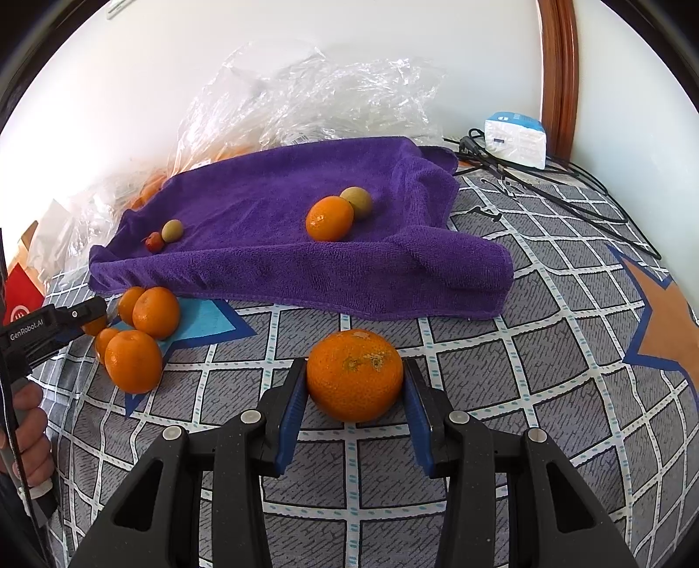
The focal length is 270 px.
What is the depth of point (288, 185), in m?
0.272
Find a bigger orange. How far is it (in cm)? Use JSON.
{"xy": [156, 308], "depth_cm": 14.5}
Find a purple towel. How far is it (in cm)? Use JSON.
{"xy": [442, 271], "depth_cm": 12.6}
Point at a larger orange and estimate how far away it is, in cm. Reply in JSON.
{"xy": [353, 369], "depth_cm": 9.8}
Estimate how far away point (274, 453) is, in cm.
6.3
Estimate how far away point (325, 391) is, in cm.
9.7
